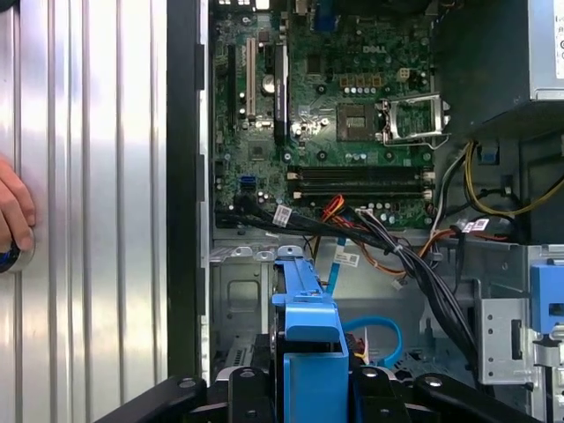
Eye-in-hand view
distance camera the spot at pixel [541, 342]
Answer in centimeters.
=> 24.4
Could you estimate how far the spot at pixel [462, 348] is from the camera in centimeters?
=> 27.8
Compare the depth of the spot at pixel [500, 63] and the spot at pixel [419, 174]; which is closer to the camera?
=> spot at pixel [500, 63]
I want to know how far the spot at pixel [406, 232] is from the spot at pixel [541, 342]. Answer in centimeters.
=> 17.2
